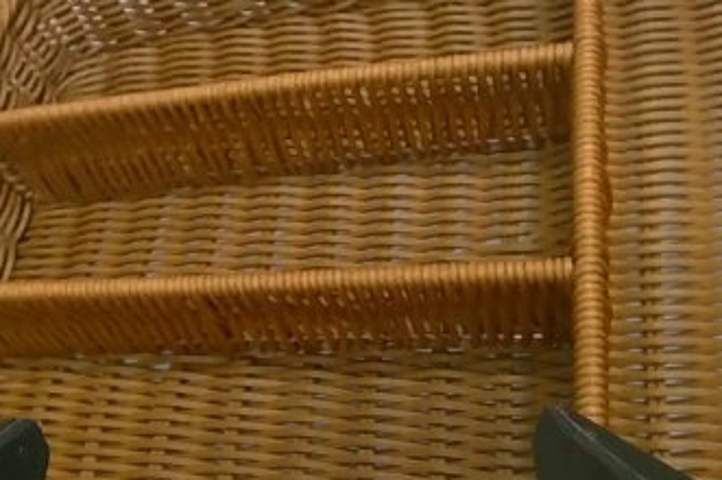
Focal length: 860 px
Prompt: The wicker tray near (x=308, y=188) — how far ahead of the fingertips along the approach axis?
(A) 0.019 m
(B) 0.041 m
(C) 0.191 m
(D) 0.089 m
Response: (C) 0.191 m

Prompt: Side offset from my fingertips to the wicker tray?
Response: right 0.003 m

